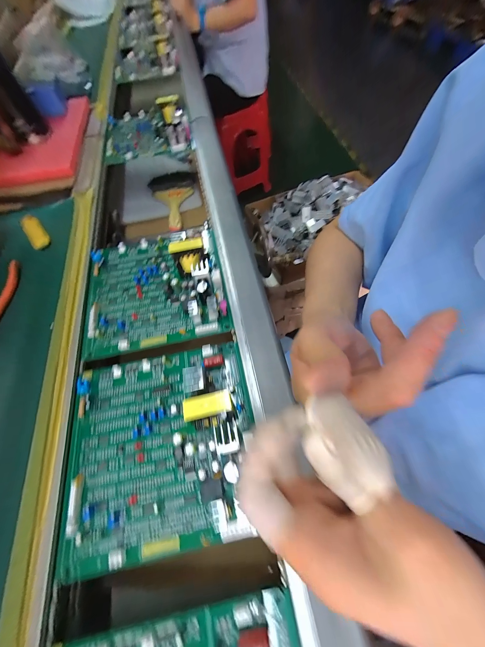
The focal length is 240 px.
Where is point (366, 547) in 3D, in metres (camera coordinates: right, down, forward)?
(0.052, 0.094, 0.102)

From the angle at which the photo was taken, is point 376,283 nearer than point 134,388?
Yes

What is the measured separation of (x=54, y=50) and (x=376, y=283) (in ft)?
3.331

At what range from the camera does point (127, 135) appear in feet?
1.820

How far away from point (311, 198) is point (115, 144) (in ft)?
1.511

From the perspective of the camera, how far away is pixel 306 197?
2.037ft

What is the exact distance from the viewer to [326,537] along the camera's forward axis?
0.342ft

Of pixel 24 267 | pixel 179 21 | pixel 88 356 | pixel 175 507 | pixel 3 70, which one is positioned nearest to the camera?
pixel 175 507

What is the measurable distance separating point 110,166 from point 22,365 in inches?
16.18

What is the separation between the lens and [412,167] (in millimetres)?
197

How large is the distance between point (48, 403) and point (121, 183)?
1.579 ft

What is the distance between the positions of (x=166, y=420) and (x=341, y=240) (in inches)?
11.60

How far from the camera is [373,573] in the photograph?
0.094 m

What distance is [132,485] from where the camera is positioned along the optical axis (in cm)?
22.8

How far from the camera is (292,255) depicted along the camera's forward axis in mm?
491

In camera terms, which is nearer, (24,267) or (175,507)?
(175,507)

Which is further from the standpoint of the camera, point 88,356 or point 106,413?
point 88,356

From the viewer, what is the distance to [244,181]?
1.480 metres

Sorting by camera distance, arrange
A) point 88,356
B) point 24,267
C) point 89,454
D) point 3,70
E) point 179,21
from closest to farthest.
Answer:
point 89,454
point 88,356
point 24,267
point 3,70
point 179,21

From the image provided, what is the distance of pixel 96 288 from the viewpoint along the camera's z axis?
0.339 meters

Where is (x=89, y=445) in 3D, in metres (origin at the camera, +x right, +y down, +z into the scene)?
(-0.155, 0.124, 0.247)

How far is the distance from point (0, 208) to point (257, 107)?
137.8 centimetres

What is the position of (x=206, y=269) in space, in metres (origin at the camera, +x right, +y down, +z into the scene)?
(-0.044, -0.067, 0.299)
